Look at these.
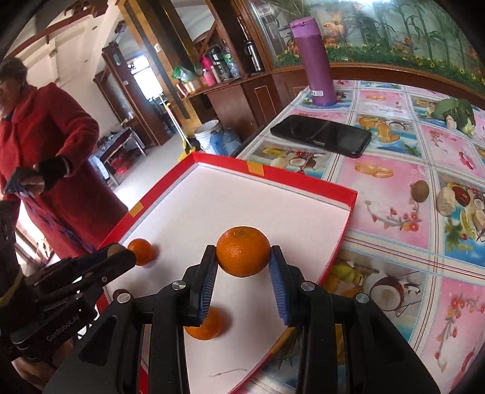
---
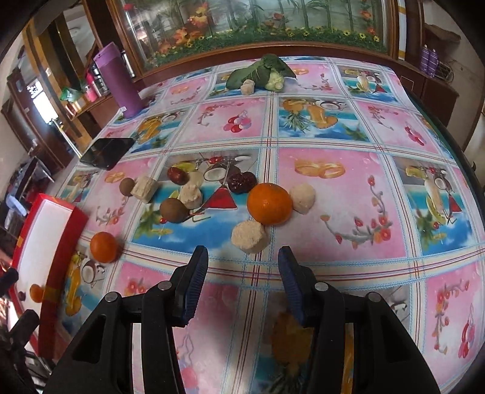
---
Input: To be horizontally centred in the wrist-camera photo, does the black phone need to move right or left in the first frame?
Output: left
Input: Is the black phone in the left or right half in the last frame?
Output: left
